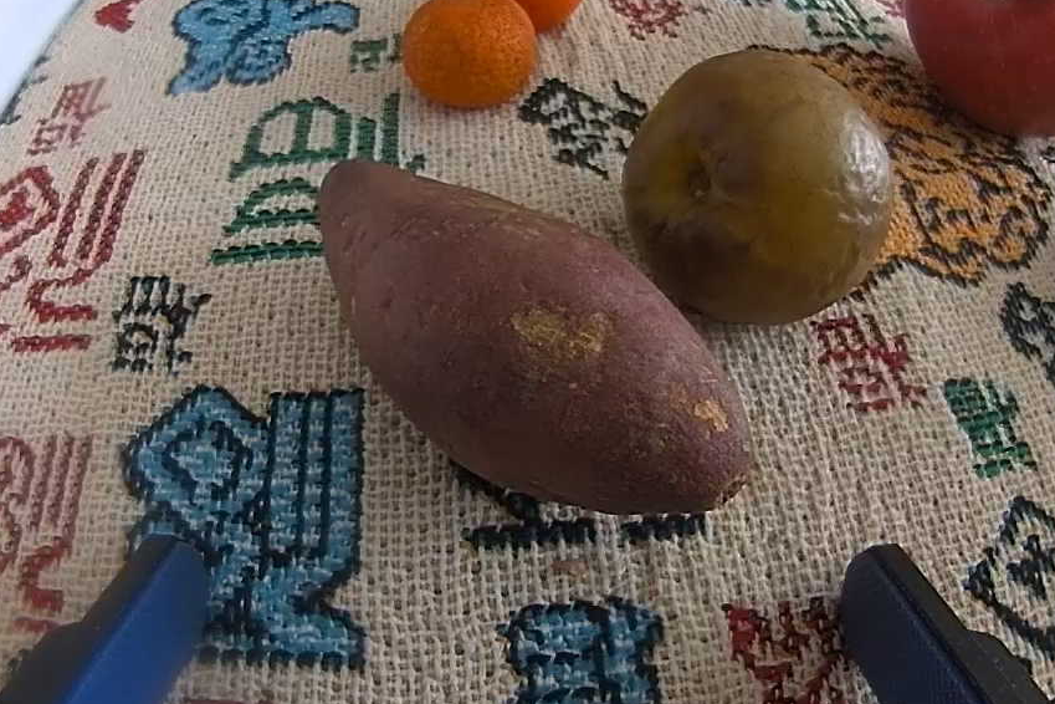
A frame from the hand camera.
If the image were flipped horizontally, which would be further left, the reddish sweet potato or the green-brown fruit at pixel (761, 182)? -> The green-brown fruit.
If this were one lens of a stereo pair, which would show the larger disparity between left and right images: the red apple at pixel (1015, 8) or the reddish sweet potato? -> The reddish sweet potato.
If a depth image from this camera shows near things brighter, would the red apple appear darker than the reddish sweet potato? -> Yes.
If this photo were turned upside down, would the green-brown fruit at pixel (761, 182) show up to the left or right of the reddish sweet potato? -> Left.
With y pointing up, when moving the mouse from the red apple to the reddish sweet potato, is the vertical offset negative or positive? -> Negative.
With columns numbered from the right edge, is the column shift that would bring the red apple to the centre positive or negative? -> Positive.
